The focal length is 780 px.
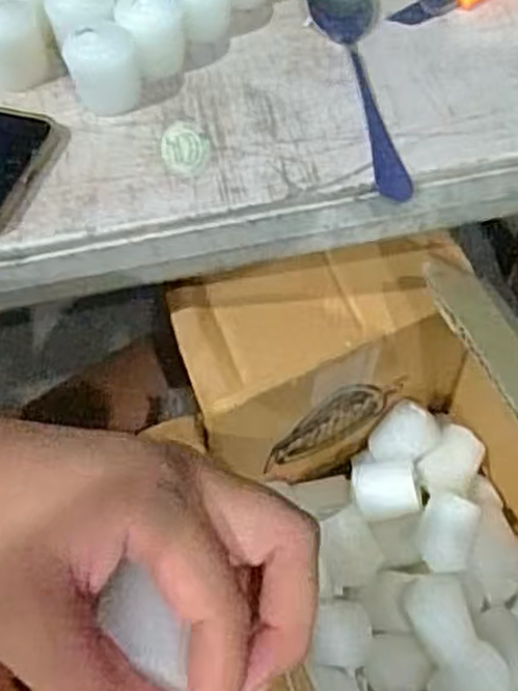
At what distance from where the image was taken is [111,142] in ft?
1.324

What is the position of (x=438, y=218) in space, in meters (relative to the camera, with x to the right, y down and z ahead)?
(0.095, -0.068, 0.406)

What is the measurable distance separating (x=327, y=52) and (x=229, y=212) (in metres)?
0.125

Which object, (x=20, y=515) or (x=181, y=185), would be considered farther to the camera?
(x=181, y=185)

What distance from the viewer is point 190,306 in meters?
0.452

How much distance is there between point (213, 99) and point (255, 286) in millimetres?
115

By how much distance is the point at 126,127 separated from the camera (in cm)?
40.7

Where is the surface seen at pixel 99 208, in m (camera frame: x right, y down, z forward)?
(-0.080, -0.069, 0.381)

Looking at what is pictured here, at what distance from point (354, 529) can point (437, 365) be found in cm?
12.4

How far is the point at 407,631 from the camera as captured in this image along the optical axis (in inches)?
21.64

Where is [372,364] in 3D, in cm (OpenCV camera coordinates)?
(7.2, 0.8, 50.8)

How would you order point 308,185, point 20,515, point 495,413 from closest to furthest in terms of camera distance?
1. point 20,515
2. point 308,185
3. point 495,413

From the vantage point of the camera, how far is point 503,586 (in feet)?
1.874

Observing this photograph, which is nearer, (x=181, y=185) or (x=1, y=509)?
(x=1, y=509)

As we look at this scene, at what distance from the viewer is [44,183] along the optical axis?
0.391 m

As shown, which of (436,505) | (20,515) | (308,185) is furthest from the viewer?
(436,505)

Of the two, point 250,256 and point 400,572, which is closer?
point 250,256

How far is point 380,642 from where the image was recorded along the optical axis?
1.837 feet

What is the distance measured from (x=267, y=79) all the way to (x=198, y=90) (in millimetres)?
39

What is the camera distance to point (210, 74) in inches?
16.64

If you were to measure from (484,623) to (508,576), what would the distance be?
1.38 inches

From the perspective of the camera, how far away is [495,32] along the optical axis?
42.8 cm

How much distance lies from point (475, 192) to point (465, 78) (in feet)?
0.232
